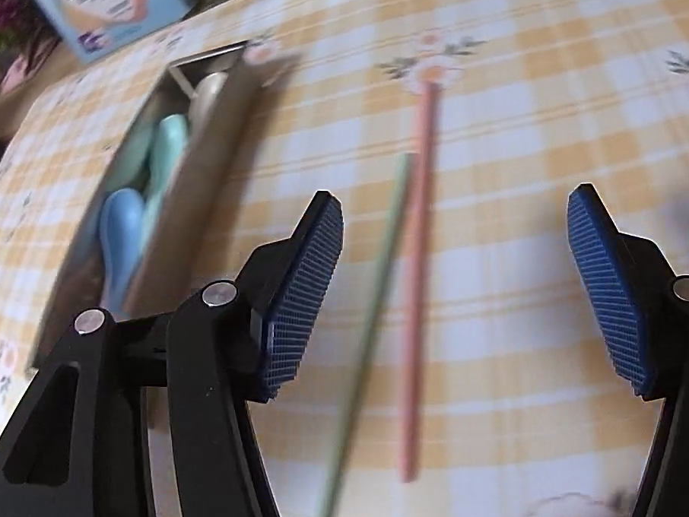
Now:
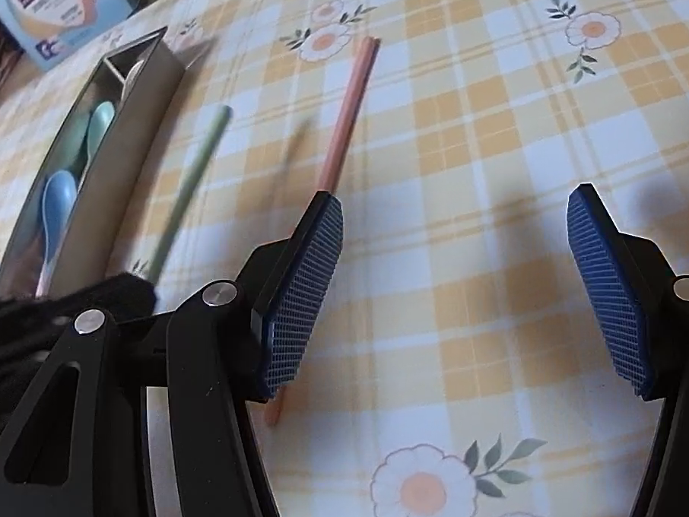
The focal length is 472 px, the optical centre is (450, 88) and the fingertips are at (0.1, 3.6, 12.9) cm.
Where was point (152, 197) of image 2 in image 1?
[237, 229]
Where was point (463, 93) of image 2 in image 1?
[594, 145]
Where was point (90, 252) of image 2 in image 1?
[166, 284]
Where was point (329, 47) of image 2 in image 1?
[438, 81]
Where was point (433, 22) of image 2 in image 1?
[550, 64]
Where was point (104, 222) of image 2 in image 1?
[181, 252]
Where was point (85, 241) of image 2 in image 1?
[162, 272]
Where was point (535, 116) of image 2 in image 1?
[665, 173]
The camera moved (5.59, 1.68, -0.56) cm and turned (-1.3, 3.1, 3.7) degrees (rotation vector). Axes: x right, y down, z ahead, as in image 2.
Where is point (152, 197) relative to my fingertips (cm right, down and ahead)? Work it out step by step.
Match in image 1: (237, 229)
Lens distortion: too large to triangulate
Depth by eye ≈ 25.6 cm
Right of the camera ≈ -19.3 cm
Down from the camera ≈ 7.1 cm
From the fingertips = (right, down, depth) − fingertips = (-19.3, 7.1, 25.6) − (0.1, 3.6, 12.9) = (-19.4, 3.5, 12.7) cm
Would the fingertips close on that exact spot? no
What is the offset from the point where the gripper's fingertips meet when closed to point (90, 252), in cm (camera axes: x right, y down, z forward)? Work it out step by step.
Match in image 1: (166, 284)
Lens distortion: too large to triangulate
Depth by eye ≈ 21.2 cm
Right of the camera ≈ -22.0 cm
Down from the camera ≈ 10.0 cm
From the fingertips = (right, down, depth) − fingertips = (-22.0, 10.0, 21.2) − (0.1, 3.6, 12.9) = (-22.1, 6.4, 8.3) cm
Would the fingertips close on that exact spot? no
